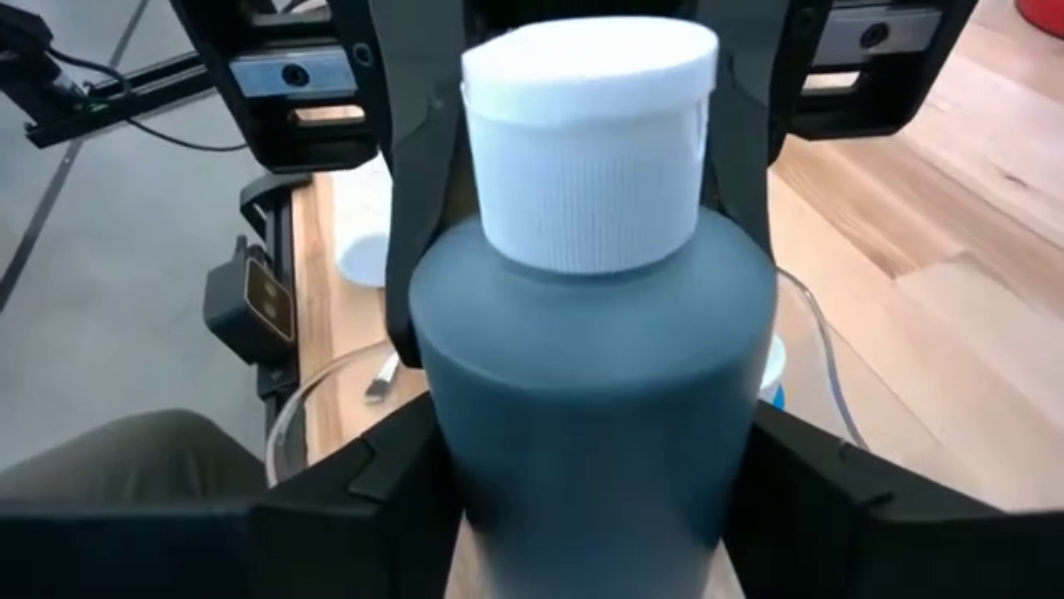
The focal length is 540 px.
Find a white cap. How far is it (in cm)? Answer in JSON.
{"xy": [586, 89], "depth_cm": 4.9}
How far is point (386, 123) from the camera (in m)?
0.128
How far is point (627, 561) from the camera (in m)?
0.072
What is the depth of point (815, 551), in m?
0.066
